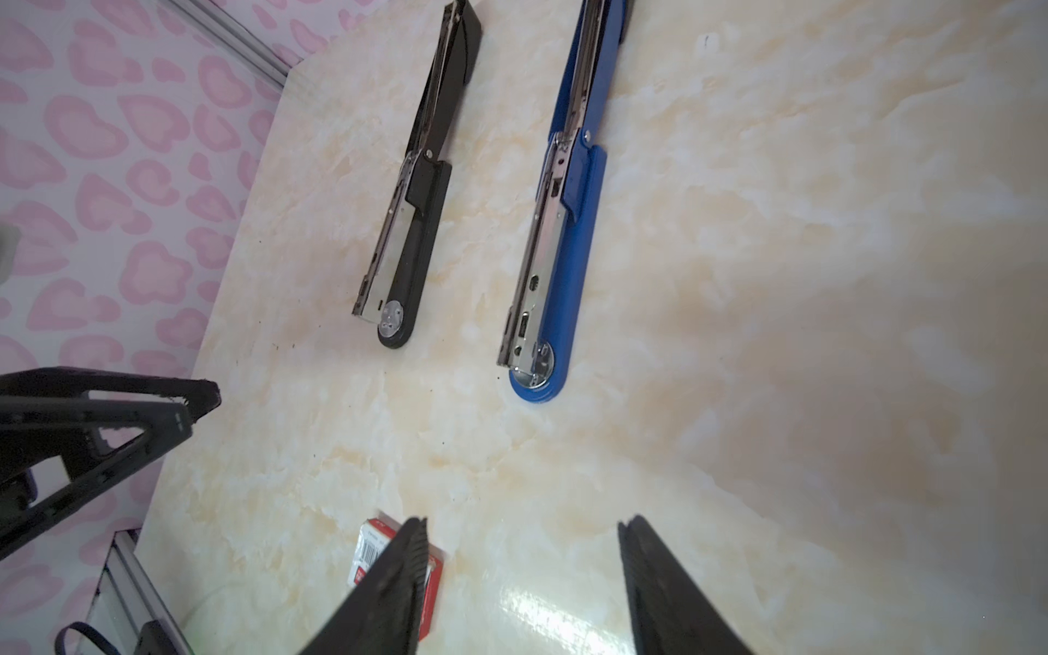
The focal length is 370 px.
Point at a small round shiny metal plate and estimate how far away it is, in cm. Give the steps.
Location: (533, 380)
Edge pixels: (522, 385), (553, 354)
Apparent size = √((553 - 522)² + (385 - 354)²) = 44 px
Physical size ≈ 2.5 cm
Distance from the camera = focal length × physical size / apparent size = 370 × 2.5 / 44 = 21.0 cm
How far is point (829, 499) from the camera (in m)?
0.141
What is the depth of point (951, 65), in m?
0.152
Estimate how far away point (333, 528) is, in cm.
28.7
